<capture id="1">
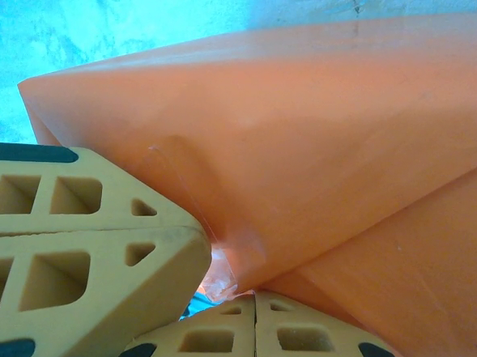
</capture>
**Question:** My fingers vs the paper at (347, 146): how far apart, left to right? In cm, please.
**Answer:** right 1.5

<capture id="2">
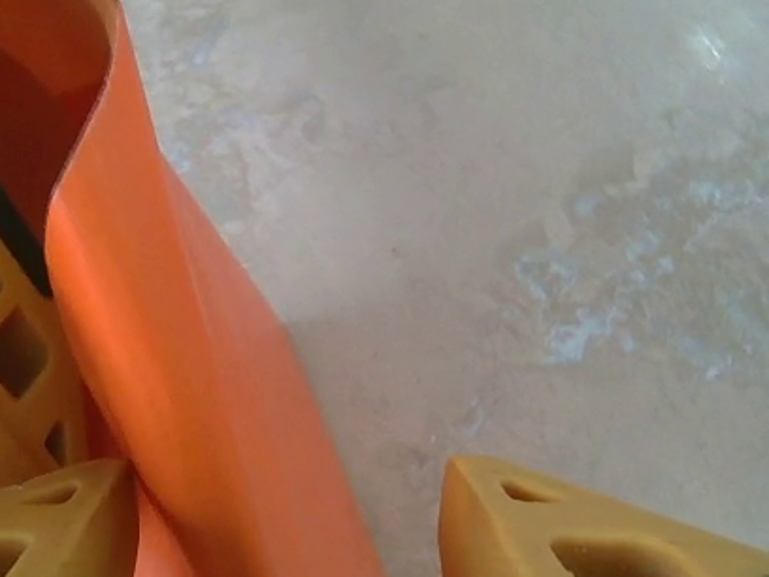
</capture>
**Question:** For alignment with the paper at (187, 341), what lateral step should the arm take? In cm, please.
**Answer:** left 1.2

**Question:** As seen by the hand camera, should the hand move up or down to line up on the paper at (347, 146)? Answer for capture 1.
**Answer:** up

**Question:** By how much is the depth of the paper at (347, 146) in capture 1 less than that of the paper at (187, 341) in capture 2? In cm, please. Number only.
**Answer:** 3.2

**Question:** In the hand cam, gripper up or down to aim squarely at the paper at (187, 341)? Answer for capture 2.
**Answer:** up

